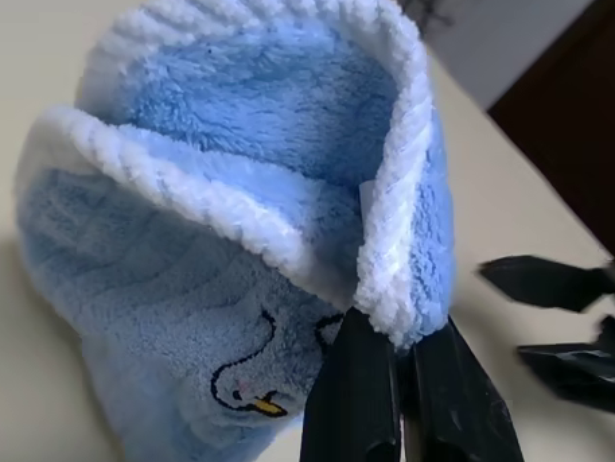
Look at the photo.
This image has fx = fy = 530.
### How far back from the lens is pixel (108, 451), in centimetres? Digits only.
17.9

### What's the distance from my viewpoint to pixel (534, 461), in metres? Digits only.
0.291

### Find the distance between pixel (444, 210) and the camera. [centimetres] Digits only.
9.8

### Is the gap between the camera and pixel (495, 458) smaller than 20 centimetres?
yes

